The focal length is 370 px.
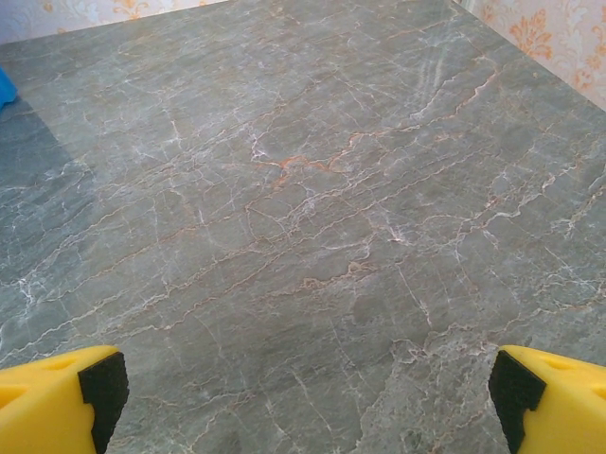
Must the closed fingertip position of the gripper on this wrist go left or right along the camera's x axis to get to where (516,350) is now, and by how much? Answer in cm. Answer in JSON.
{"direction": "right", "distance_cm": 4.8}

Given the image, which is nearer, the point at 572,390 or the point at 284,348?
the point at 572,390

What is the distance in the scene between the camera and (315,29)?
1.088 ft

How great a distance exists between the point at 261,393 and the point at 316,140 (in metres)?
0.15

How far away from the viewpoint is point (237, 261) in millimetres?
186

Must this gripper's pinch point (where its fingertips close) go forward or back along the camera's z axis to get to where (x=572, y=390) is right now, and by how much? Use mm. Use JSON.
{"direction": "back", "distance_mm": 26}

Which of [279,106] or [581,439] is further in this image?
[279,106]

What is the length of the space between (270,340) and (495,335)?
9.6 cm

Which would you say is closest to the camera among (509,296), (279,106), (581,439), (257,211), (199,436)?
(581,439)

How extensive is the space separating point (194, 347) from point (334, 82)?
21.1cm

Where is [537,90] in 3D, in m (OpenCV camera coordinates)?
(0.162, -0.094, 0.257)

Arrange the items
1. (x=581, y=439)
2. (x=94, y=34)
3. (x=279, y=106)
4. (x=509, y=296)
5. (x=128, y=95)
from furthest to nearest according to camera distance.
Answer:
(x=94, y=34), (x=128, y=95), (x=279, y=106), (x=509, y=296), (x=581, y=439)

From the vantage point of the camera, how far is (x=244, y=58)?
30.9cm

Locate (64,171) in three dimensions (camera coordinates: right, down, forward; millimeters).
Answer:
(-156, -34, 236)

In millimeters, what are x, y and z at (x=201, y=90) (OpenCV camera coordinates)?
(-81, -103, 283)

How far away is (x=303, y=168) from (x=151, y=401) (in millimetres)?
143

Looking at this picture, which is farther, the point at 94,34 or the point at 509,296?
the point at 94,34

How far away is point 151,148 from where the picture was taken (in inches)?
9.62

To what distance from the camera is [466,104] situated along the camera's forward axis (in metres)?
0.25

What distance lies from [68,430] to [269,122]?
21.3 cm

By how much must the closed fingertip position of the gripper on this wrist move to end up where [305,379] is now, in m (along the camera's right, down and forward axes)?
(-0.001, 0.028, 0.056)

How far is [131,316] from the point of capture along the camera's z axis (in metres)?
0.17

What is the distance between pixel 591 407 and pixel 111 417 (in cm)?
9.9

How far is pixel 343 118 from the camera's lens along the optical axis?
9.88 inches

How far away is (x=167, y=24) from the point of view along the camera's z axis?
36.0 centimetres

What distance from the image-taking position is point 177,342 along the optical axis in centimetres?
16.2

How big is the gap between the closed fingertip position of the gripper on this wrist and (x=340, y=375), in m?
0.06
